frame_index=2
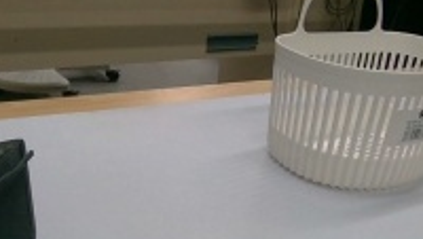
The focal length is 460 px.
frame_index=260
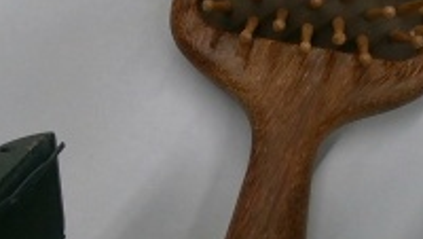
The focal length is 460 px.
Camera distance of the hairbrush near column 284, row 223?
Roughly 11.3cm from the viewpoint.
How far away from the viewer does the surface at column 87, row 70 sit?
About 14.8cm from the camera.
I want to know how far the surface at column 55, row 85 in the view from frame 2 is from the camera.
The depth is 194.3cm.
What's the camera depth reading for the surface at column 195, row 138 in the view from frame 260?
13.9cm or so.
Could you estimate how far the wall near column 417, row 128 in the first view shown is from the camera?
About 34.2cm from the camera.
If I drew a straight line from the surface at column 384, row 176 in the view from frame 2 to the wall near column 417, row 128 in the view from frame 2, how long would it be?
4.5cm
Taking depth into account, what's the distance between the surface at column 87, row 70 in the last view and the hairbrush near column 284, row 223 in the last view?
About 7.9cm apart.
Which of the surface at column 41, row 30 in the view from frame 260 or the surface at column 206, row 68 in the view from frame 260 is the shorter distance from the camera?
Closer: the surface at column 206, row 68 in the view from frame 260
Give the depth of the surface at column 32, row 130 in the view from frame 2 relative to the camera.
Somewhere near 41.7cm.
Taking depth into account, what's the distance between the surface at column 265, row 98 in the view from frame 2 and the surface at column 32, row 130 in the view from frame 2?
Looks like 25.7cm.
